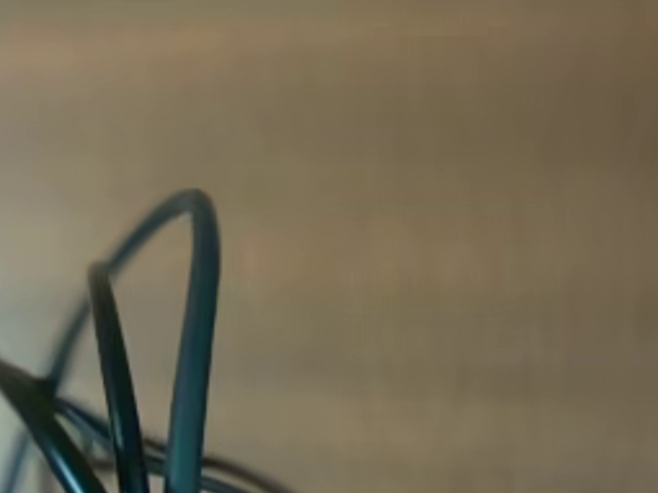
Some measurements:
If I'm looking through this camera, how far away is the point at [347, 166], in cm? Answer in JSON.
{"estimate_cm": 44.4}

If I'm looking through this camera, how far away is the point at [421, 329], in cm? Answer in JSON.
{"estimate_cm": 40.3}

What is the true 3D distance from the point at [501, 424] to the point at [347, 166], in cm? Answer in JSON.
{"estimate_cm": 15.0}

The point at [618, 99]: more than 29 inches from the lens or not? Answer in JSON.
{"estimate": false}

